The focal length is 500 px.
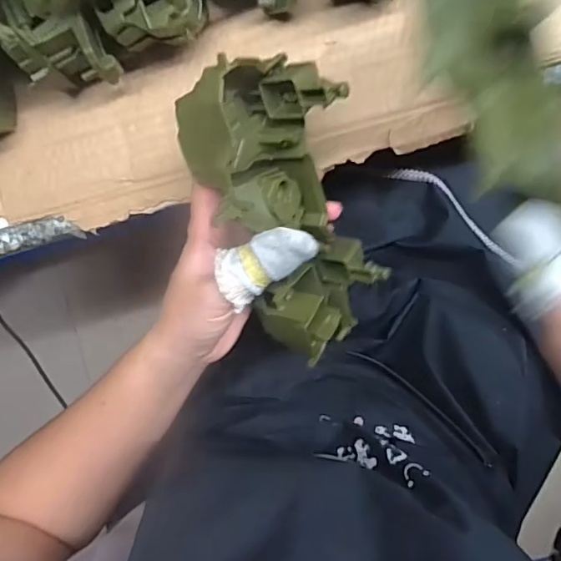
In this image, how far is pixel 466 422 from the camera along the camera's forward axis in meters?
0.430

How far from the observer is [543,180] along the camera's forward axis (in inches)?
9.00

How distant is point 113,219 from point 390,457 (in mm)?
246

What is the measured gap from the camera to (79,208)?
34.2 cm

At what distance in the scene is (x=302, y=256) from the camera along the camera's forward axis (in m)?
0.243

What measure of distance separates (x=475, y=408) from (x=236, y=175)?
0.991 ft

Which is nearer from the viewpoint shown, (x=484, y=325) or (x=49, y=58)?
(x=49, y=58)

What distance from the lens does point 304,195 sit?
0.289 meters

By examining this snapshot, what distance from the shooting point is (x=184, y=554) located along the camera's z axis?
8.88 inches

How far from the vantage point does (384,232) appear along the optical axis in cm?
43.8

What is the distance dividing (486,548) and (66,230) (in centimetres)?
32.2

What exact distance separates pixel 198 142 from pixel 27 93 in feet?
0.581

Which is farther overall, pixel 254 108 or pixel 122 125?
pixel 122 125

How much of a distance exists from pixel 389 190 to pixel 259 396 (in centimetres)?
21.2

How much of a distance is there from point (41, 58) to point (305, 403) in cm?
29.7

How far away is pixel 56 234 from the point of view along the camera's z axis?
1.152 ft

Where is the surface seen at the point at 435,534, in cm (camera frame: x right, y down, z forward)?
(8.1, 13.4, 26.3)

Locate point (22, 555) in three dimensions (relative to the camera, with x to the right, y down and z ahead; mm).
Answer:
(-151, 162, 294)

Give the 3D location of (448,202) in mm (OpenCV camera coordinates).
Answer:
(146, -68, 433)

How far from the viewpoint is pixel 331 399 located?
0.406m

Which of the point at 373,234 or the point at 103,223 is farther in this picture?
the point at 373,234

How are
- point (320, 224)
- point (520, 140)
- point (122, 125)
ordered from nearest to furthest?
point (520, 140) → point (320, 224) → point (122, 125)

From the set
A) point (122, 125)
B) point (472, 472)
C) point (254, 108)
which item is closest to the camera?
point (254, 108)
